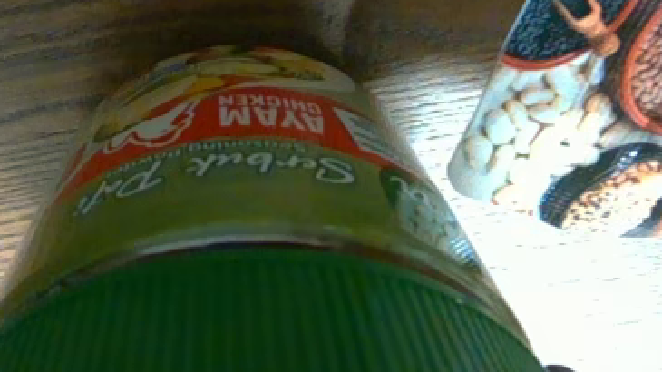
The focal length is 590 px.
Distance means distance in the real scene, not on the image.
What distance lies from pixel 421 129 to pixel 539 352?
7.1cm

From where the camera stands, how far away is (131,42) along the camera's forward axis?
0.326ft

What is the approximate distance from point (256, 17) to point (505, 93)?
0.042 meters

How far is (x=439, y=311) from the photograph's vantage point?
2.05 inches

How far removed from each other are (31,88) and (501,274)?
10.6cm

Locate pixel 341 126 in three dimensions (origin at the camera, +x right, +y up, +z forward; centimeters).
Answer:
(0.1, 0.7, 7.4)

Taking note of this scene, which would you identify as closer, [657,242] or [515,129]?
[515,129]

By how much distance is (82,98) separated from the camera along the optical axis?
10.3cm

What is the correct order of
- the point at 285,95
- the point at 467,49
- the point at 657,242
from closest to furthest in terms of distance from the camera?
1. the point at 285,95
2. the point at 467,49
3. the point at 657,242

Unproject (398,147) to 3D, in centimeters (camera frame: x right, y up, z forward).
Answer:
(0.9, 0.5, 8.2)

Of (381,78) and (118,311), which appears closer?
(118,311)

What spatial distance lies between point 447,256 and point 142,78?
55 millimetres

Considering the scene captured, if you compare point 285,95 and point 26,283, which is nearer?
point 26,283

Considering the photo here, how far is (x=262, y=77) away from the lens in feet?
0.266

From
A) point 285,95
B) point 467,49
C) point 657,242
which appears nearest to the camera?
point 285,95

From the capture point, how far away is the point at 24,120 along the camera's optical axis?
0.103m

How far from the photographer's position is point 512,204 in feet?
0.320

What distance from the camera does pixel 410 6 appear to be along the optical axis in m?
0.105

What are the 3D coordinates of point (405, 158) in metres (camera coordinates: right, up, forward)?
(0.009, 0.003, 0.078)

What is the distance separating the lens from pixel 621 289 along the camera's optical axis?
0.478 feet

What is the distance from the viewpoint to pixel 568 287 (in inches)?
5.64
